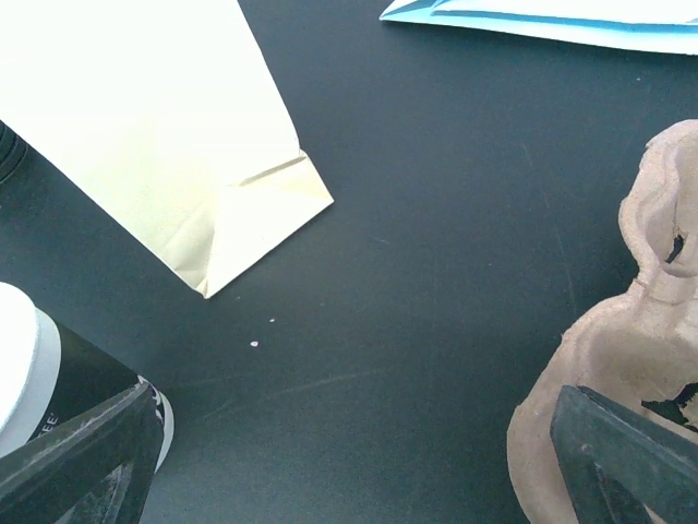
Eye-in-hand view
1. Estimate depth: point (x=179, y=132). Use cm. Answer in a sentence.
From the viewpoint of this photo, point (x=179, y=132) is 21.4 centimetres away.
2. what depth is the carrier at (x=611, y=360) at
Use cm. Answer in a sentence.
In this image, the depth of the carrier at (x=611, y=360) is roughly 17.6 centimetres.
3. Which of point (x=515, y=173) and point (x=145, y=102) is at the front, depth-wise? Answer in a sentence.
Of the two, point (x=515, y=173) and point (x=145, y=102), the one nearest the camera is point (x=145, y=102).
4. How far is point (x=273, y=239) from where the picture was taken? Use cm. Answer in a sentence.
The camera is separated from point (x=273, y=239) by 28.5 centimetres.
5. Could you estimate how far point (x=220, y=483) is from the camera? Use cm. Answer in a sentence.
The picture puts point (x=220, y=483) at a depth of 21.8 centimetres.
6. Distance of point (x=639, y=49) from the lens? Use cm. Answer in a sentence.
The distance between the lens and point (x=639, y=49) is 28.7 centimetres.
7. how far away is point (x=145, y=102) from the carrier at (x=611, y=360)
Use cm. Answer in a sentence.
Measured in 3D, the distance from the carrier at (x=611, y=360) to point (x=145, y=102) is 23.4 centimetres.
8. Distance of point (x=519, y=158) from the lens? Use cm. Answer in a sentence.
Seen from the camera, point (x=519, y=158) lies at a depth of 27.5 centimetres.
